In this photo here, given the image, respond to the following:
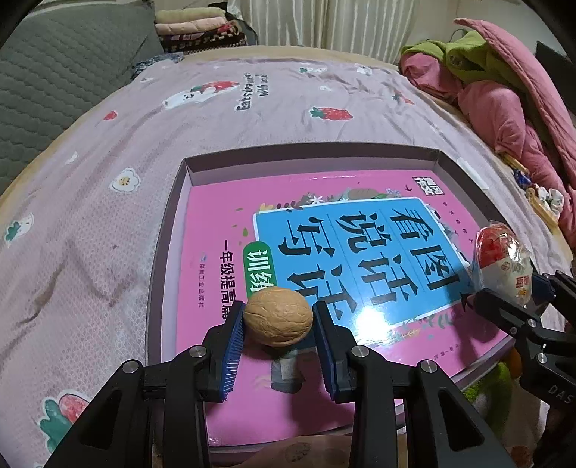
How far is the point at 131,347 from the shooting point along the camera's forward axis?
0.110 meters

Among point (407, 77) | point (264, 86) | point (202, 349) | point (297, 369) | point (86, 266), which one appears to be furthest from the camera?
point (407, 77)

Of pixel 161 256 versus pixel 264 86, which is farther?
pixel 264 86

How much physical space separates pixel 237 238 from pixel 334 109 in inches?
12.16

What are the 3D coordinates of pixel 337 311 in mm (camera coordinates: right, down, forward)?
(30, 47, 132)

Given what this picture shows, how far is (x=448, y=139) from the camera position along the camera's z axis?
337 millimetres

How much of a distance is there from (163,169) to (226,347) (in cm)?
21.9

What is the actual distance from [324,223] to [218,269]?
3.44 inches

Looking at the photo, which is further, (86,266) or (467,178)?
(467,178)

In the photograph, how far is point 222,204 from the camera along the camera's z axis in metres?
0.193

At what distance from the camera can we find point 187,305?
13.0 centimetres

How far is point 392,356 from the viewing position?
112 millimetres

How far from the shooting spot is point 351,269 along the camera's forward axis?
15.2 cm

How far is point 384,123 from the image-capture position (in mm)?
346

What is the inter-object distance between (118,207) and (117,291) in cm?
8.9

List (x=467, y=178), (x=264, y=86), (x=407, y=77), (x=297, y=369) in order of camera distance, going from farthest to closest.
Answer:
(x=407, y=77) > (x=264, y=86) > (x=467, y=178) > (x=297, y=369)

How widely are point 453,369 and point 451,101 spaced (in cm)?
89.8

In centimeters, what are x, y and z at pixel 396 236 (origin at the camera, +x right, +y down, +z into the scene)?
(8.8, 0.1, 17.4)

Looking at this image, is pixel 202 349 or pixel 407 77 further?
pixel 407 77

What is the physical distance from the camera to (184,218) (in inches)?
6.96

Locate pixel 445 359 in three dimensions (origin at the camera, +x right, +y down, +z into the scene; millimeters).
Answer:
(103, 79, 107)

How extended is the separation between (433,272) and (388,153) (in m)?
0.145

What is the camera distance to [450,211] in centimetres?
20.0
